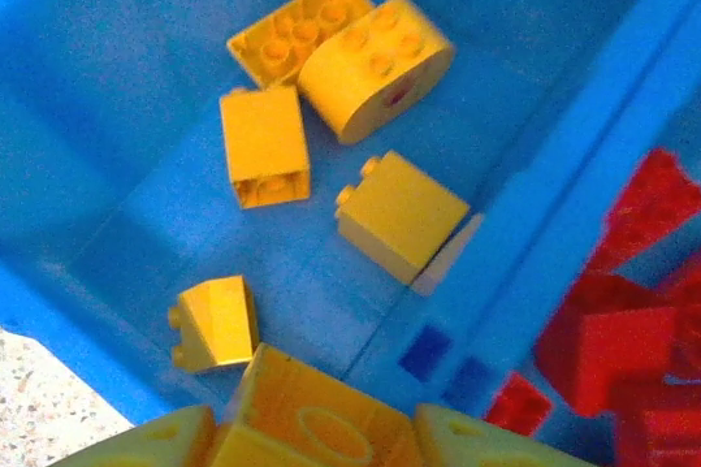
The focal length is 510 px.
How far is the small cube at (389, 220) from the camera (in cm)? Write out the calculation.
Physical size ≈ 4.1 cm
Endpoints: (364, 253), (426, 174)
Size in the image = √((426 − 364)² + (253 − 174)²) = 100 px
Distance = focal length × physical size / size in the image = 510 × 4.1 / 100 = 20.9 cm
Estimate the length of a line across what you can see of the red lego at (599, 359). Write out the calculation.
Physical size ≈ 5.2 cm
Endpoints: (570, 406), (645, 289)
Size in the image = √((645 − 570)² + (406 − 289)²) = 139 px
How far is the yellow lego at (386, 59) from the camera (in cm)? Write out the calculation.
Physical size ≈ 6.0 cm
Endpoints: (318, 110), (434, 25)
Size in the image = √((434 − 318)² + (110 − 25)²) = 144 px
Distance = focal length × physical size / size in the image = 510 × 6.0 / 144 = 21.2 cm
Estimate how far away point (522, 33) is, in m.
0.219
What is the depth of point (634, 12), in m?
0.127
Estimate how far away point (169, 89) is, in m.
0.211
